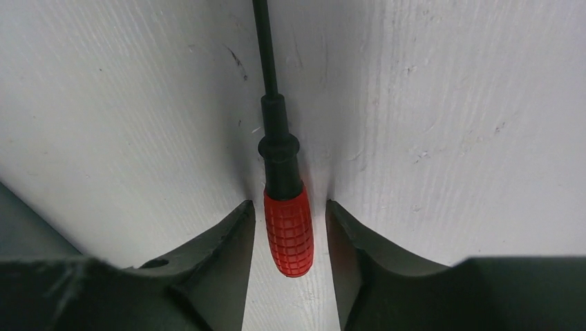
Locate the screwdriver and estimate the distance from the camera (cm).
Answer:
[289,231], 13.5 cm

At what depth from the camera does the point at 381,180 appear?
14.0 centimetres

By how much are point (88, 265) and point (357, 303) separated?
59 mm

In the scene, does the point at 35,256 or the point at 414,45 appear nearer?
the point at 414,45

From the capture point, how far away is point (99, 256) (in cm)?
18.6

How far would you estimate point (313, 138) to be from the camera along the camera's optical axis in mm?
126

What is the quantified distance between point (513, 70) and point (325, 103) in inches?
2.65

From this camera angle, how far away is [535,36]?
98mm

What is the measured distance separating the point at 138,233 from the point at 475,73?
0.183 metres

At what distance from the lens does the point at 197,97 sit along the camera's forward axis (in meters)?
0.115

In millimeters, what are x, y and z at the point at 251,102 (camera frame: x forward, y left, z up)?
(116, 17, 25)

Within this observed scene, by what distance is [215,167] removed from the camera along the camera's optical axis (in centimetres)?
13.8

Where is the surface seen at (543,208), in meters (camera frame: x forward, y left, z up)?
(0.151, -0.127, -0.022)

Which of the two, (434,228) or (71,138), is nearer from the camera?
(71,138)

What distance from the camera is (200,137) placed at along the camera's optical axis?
127 millimetres

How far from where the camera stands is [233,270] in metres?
0.091

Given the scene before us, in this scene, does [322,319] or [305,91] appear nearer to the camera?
[305,91]

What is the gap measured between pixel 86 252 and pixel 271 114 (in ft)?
0.523
